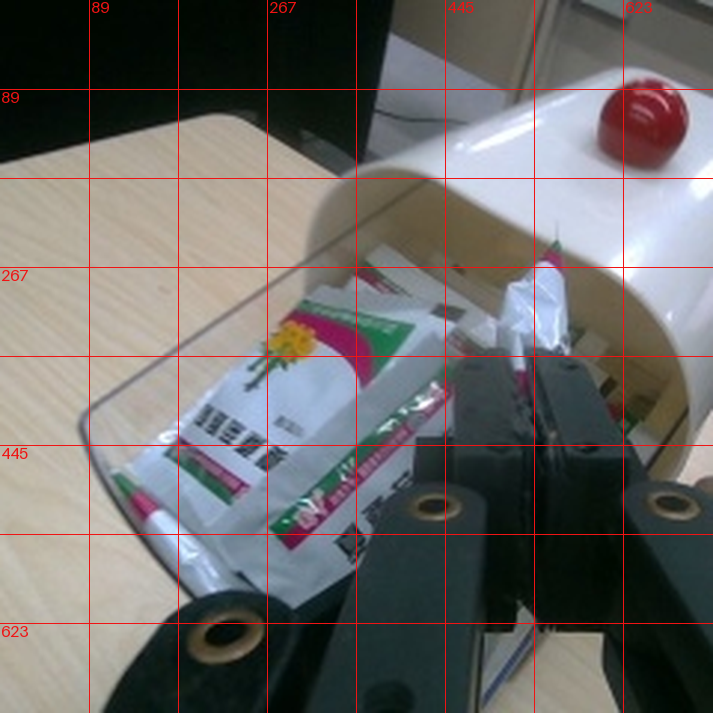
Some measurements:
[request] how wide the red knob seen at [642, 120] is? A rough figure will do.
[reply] 25 millimetres
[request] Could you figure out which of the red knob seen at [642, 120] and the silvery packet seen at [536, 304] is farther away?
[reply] the red knob
